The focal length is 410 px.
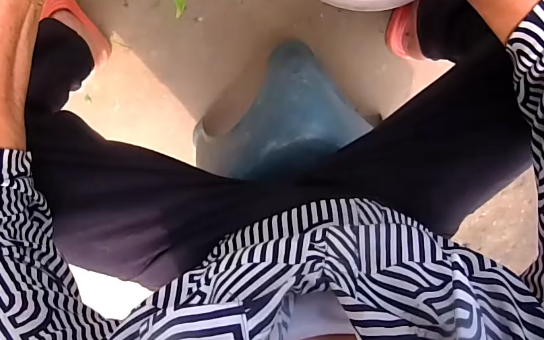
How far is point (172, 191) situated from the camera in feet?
1.310

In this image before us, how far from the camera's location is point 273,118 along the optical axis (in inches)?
21.54

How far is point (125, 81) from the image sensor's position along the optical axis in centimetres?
69.0

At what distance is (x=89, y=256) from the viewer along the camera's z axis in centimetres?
37.8

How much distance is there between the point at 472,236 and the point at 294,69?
2.661ft

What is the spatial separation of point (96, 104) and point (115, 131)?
6.4cm

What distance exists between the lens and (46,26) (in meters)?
0.520

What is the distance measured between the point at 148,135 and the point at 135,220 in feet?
1.280

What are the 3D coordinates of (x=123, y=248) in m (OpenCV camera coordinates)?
(-0.144, 0.082, 0.389)

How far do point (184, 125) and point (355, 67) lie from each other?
323 mm

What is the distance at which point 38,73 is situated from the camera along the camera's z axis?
44.2 cm

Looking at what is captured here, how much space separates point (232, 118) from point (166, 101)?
12.3 centimetres

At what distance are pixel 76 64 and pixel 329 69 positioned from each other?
1.358 ft

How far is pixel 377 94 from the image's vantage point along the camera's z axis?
0.726 metres

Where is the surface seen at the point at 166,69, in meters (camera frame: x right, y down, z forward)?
(-0.180, -0.171, 0.679)

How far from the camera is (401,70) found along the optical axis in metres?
0.702

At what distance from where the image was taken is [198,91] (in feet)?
2.317

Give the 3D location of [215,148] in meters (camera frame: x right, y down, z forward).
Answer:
(-0.086, -0.032, 0.626)
